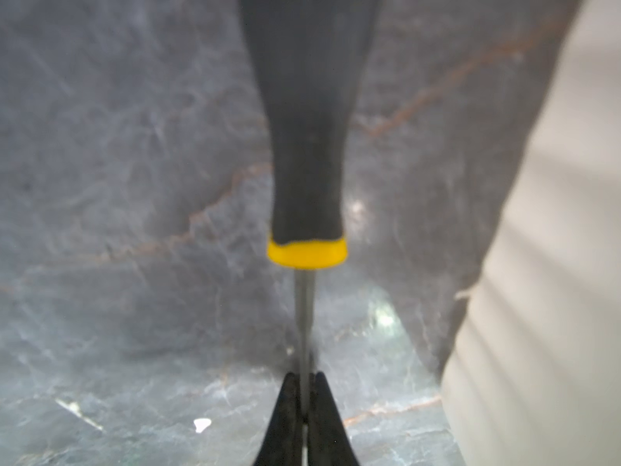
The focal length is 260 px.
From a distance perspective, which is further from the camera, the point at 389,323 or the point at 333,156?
the point at 389,323

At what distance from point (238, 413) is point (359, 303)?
0.071m

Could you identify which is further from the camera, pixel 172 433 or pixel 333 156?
pixel 172 433

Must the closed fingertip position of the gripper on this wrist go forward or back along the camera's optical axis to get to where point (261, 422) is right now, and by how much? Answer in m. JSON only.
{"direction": "forward", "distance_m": 0.018}

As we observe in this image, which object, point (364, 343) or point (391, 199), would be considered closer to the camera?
point (391, 199)

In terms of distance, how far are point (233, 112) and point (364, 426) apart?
0.142 meters

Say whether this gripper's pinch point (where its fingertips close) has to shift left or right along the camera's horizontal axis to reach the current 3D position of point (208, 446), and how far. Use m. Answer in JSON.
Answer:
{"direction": "left", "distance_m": 0.044}

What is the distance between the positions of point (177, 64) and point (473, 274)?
0.304ft

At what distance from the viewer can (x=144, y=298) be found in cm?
7.0

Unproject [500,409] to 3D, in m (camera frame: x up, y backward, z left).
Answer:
(-0.043, -0.069, -0.050)

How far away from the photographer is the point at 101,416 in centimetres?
9.5

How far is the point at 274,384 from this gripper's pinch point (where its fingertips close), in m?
0.013

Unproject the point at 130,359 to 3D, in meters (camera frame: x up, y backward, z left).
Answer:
(-0.038, -0.081, 0.058)

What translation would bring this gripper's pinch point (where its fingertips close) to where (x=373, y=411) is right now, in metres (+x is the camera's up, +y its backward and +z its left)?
(-0.026, -0.026, -0.032)

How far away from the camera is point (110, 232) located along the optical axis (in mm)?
59

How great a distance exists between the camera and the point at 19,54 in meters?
0.042

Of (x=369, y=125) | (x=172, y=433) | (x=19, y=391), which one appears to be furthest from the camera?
(x=172, y=433)

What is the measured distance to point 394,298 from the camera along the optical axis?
0.275 ft

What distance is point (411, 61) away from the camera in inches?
2.00

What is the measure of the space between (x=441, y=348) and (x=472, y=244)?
0.155ft

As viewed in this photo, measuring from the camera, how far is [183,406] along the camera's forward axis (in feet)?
0.322

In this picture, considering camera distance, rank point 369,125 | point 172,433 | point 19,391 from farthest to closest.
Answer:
point 172,433 > point 19,391 > point 369,125

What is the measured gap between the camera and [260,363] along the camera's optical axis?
0.300ft

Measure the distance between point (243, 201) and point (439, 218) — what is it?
5.1cm

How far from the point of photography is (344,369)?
10.0 cm

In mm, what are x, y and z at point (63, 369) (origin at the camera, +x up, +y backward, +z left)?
(-41, -80, 79)

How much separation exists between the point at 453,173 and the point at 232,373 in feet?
0.302
